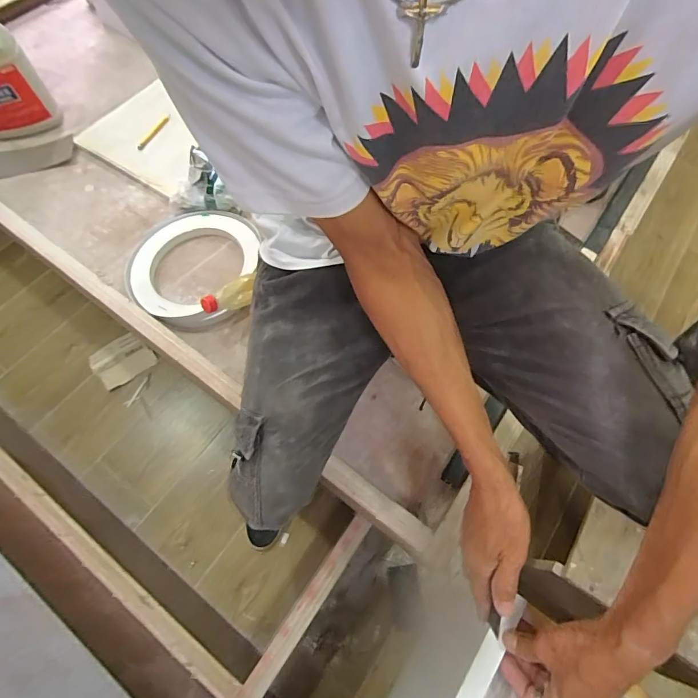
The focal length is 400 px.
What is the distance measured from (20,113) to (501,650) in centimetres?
146.1

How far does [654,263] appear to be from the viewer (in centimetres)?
127.2

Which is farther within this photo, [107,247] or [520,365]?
[107,247]

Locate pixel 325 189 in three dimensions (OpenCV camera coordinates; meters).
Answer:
(-0.016, -0.111, 0.279)

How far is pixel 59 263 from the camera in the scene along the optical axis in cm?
81.6

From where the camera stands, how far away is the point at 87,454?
1.023 metres

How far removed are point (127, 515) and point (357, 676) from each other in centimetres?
62.4

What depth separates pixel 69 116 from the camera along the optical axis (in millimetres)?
1148

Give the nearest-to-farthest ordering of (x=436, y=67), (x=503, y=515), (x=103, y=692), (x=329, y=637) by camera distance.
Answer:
(x=436, y=67) → (x=503, y=515) → (x=103, y=692) → (x=329, y=637)

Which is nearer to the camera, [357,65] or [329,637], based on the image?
[357,65]

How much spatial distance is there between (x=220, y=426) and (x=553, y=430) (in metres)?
0.872

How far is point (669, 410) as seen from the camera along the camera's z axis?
326mm

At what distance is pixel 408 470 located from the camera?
2.225 ft

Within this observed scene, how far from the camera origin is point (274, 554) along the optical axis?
3.017 ft

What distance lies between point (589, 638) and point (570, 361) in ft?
0.749

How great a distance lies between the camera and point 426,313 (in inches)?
14.44

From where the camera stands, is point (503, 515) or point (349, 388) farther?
point (349, 388)

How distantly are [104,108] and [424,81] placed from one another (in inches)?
50.76

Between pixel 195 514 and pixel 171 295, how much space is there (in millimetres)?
530

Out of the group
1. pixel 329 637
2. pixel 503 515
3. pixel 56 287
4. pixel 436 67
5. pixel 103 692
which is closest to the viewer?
pixel 436 67

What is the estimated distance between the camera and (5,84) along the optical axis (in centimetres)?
99.6

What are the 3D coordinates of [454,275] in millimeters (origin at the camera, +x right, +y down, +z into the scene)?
(113, -79, 431)

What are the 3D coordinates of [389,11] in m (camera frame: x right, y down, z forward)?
(0.018, -0.145, 0.173)
